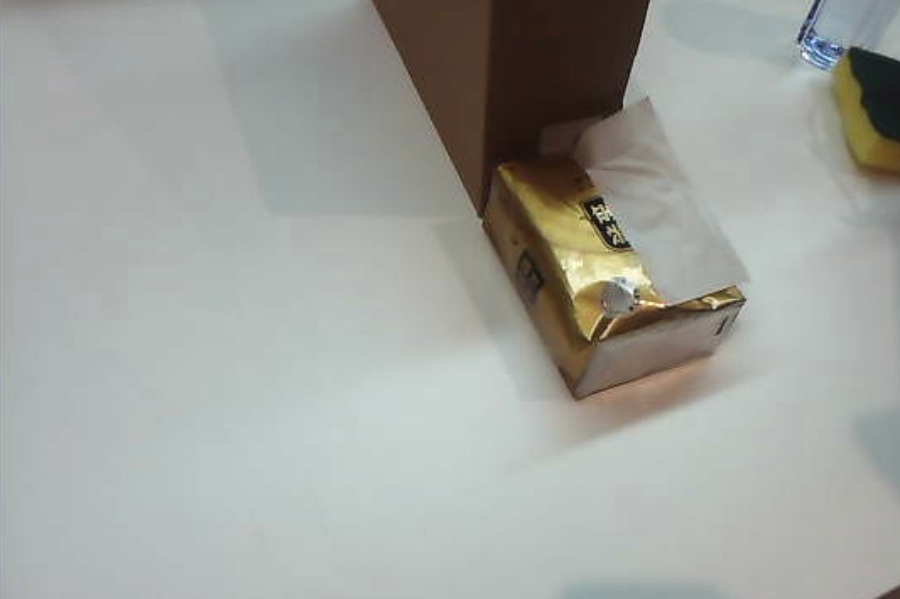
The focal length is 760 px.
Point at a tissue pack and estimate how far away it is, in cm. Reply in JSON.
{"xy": [603, 319], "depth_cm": 40.0}
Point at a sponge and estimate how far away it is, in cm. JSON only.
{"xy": [892, 137], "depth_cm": 54.8}
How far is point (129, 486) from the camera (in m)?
0.377
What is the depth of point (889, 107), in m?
0.562
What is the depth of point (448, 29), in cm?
43.9
